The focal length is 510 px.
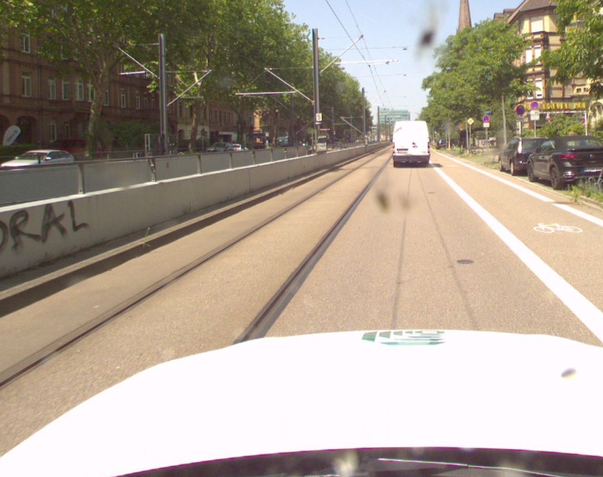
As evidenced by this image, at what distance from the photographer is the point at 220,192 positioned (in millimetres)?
12408

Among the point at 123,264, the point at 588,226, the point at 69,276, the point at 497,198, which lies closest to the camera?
the point at 69,276

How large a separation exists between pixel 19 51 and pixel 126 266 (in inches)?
1846

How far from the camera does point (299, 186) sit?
714 inches

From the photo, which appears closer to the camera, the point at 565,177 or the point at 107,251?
the point at 107,251

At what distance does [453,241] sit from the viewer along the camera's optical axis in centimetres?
764

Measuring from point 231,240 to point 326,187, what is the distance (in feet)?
30.3

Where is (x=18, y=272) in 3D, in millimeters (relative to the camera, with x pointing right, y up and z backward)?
(-2999, -295, -6444)

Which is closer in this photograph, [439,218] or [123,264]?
[123,264]

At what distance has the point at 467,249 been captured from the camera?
7008 millimetres

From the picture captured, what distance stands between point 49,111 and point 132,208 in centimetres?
4642

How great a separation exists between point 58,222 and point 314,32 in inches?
816

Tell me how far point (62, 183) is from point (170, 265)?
14.8 metres

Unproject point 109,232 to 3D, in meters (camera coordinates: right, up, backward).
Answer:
(-2.67, 0.15, -8.11)

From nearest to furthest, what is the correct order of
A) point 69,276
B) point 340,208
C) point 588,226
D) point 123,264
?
1. point 69,276
2. point 123,264
3. point 588,226
4. point 340,208

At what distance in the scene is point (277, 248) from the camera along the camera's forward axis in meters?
7.66

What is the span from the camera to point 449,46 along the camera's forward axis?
6224cm

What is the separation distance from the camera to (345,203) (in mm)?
12543

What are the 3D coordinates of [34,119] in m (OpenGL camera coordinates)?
(-22.62, 10.55, -48.38)

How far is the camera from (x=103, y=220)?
790 centimetres

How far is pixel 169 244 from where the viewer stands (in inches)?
336

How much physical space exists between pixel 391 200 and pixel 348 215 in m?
2.60

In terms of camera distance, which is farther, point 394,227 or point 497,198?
point 497,198
